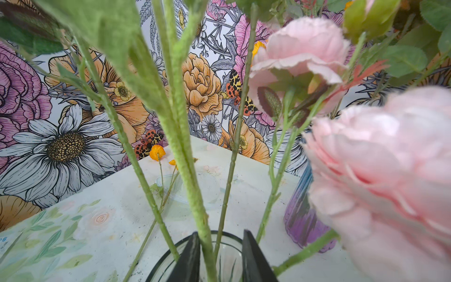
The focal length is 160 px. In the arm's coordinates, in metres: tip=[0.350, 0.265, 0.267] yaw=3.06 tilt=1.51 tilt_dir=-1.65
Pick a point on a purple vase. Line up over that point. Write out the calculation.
Purple vase: pixel (304, 227)
Spot straight below the gripper: below the image
Error right in the image ~ 0.159 m
Error up in the image ~ 0.142 m
Image right, in the arm's axes = (cos(yaw), sin(yaw)) = (cos(3.06), sin(3.06)) = (-0.997, 0.082)
Image up, in the arm's axes = (-sin(yaw), cos(yaw)) = (-0.082, -0.997)
Move = error right * image right + error up * image up = 0.159 * (-0.997, 0.082) + 0.142 * (-0.082, -0.997) = (-0.170, -0.129) m
Target = tip + move = (0.350, 0.265) + (-0.170, -0.129) = (0.180, 0.136) m
Length of the move = sqrt((-0.170)**2 + (-0.129)**2) = 0.213 m
Lined up already (within 0.02 m)? 0.213 >= 0.02, so no
